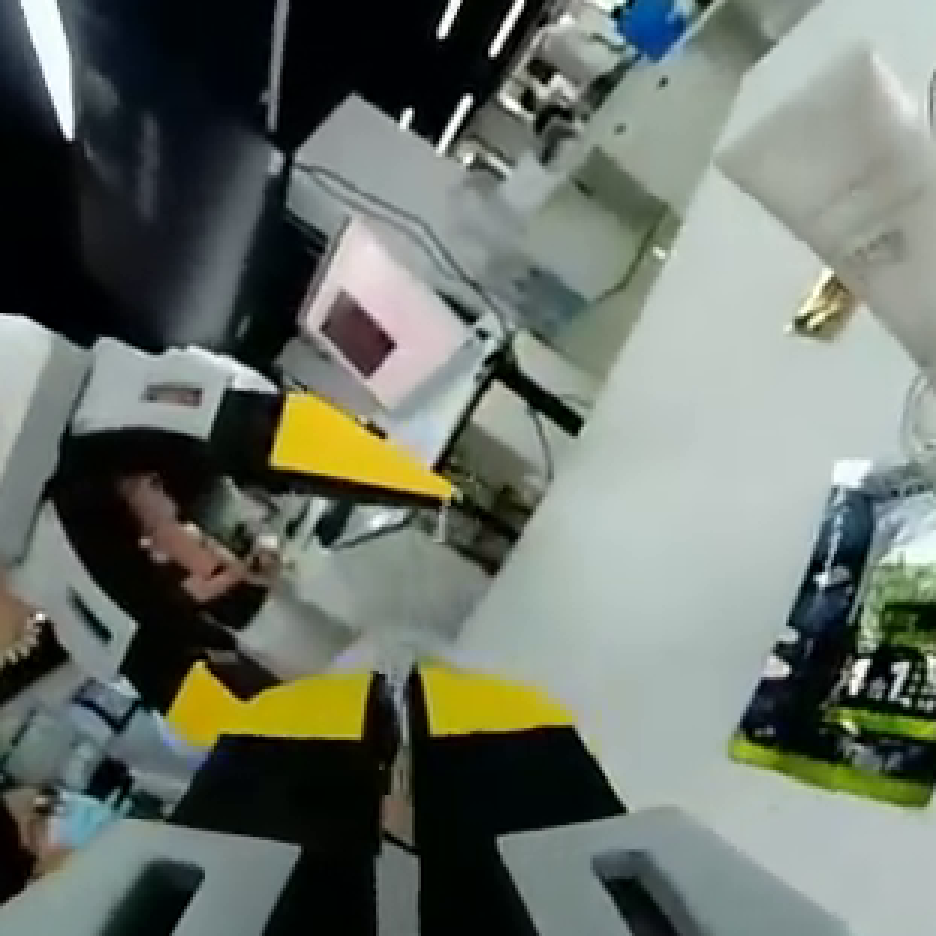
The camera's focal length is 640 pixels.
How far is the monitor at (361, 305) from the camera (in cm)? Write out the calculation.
True size ≈ 22.4 cm
Edge pixels: (322, 266), (432, 377)
Size in pixels = √((432 - 322)² + (377 - 266)²) = 156 px
Depth = focal length · true size / size in pixels = 640 · 22.4 / 156 = 91.9 cm
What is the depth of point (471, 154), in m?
5.54
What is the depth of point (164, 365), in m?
0.19
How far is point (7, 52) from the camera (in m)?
1.94
